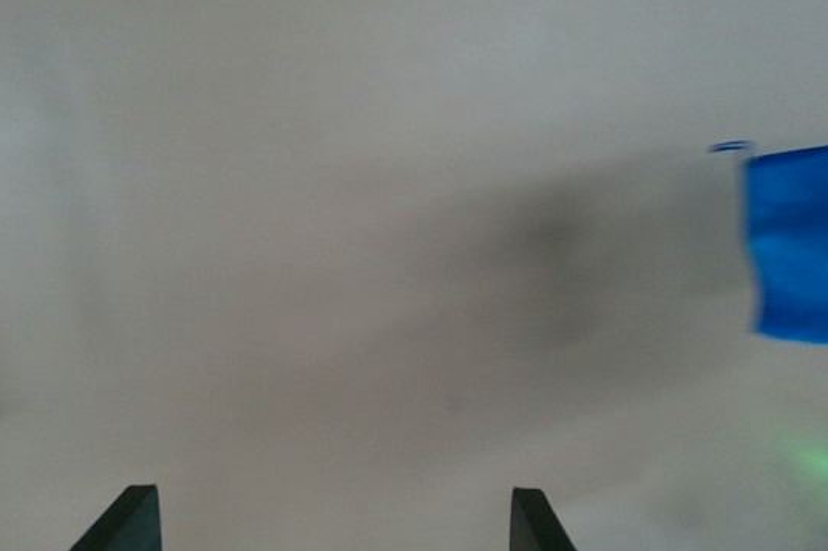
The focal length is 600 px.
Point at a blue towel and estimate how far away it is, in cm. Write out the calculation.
Position in the image: (802, 192)
Edges: (804, 150), (804, 340)
Span in pixels = 340 − 150 = 190 px
Physical span ≈ 16.2 cm
Distance from the camera = focal length × physical span ÷ span in pixels = 600 × 16.2 ÷ 190 = 51.2 cm
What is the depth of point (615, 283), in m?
0.689
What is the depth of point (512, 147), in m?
0.618
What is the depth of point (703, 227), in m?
0.708
